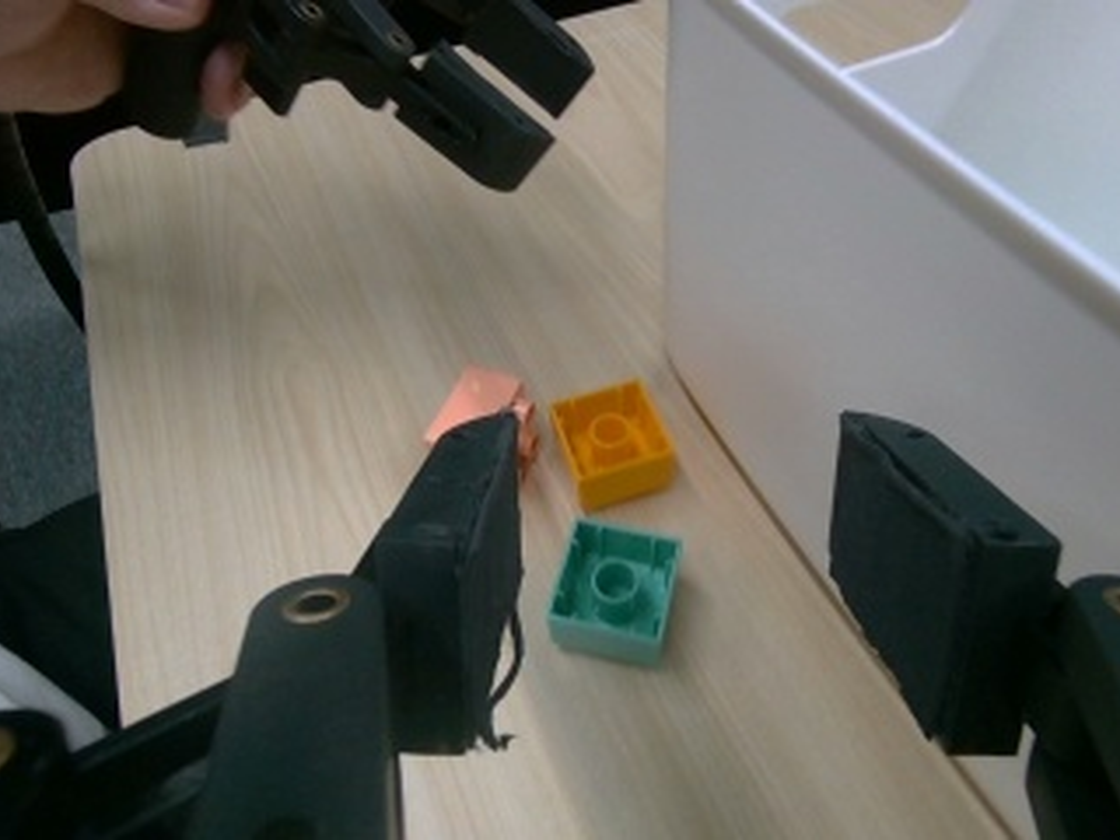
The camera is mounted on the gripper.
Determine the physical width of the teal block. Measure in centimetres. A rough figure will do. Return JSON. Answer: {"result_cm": 3}
